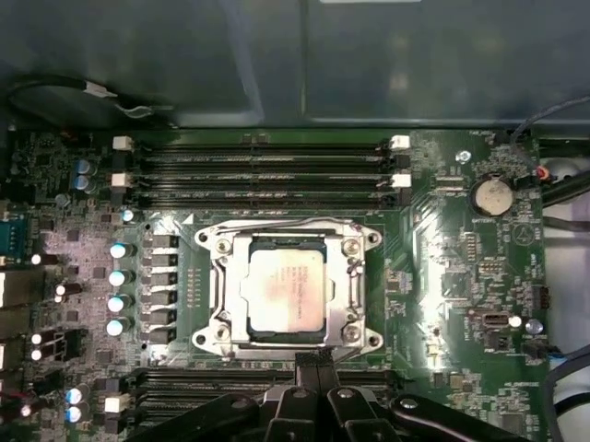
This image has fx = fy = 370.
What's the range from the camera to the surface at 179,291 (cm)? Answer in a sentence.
The camera sees the surface at 179,291 at a depth of 20.1 cm.
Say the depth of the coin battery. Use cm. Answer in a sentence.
The distance from the camera to the coin battery comes out to 19.8 cm.
